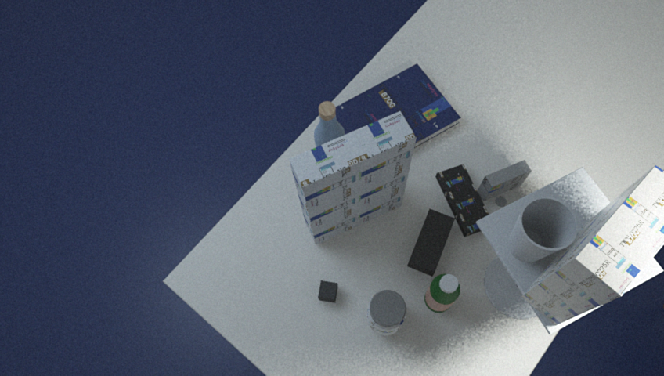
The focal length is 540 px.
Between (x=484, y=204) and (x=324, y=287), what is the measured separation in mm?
375

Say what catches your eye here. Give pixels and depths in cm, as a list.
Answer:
- bottle (442,293): 93.1 cm
- box (431,242): 105.0 cm

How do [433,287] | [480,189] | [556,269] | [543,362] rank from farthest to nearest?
[543,362]
[480,189]
[433,287]
[556,269]

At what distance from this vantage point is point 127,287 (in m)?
1.942

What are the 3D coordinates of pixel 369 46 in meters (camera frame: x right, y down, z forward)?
(0.160, -0.608, 2.313)

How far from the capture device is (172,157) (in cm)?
214.0

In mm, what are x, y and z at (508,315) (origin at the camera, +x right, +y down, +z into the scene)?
(335, 241, 1018)

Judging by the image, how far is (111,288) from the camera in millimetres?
1942

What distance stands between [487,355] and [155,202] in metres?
1.464

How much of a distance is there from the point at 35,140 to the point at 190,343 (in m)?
1.083

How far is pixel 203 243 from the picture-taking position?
1106 mm

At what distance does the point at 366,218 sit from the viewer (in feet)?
3.571

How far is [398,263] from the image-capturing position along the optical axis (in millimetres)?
1073

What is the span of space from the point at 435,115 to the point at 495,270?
1.168 feet

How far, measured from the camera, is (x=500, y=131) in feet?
3.869

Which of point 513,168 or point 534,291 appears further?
point 513,168

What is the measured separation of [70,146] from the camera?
2178 mm

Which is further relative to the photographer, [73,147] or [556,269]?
[73,147]
